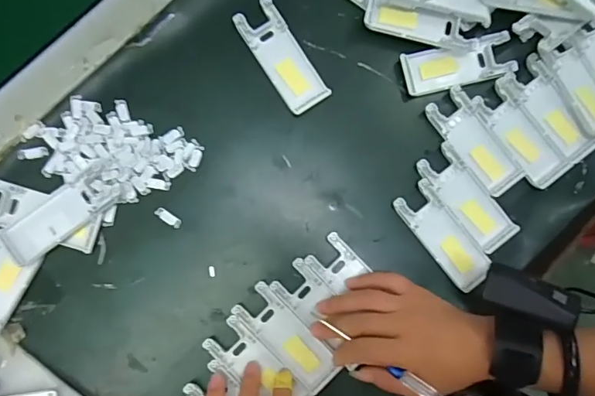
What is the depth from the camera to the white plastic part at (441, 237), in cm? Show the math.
Edge pixels: (399, 198), (477, 286)
True size across the view ~ 10.8 cm
Apparent size = sqrt((477 - 399)**2 + (286 - 198)**2) = 118 px
Focal length ~ 460 px
Depth = focal length * true size / apparent size = 460 * 10.8 / 118 = 42.1 cm
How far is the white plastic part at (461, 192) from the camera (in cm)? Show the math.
Edge pixels: (422, 158), (499, 247)
True size across the view ~ 10.9 cm
Apparent size = sqrt((499 - 422)**2 + (247 - 158)**2) = 118 px
Depth = focal length * true size / apparent size = 460 * 10.9 / 118 = 42.5 cm
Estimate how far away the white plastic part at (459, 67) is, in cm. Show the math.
Edge pixels: (405, 86), (516, 61)
True size across the view ~ 10.6 cm
Apparent size = sqrt((516 - 405)**2 + (86 - 61)**2) = 114 px
Depth = focal length * true size / apparent size = 460 * 10.6 / 114 = 42.8 cm
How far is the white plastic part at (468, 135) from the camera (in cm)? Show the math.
Edge pixels: (432, 103), (499, 196)
True size across the view ~ 10.7 cm
Apparent size = sqrt((499 - 432)**2 + (196 - 103)**2) = 115 px
Depth = focal length * true size / apparent size = 460 * 10.7 / 115 = 42.8 cm
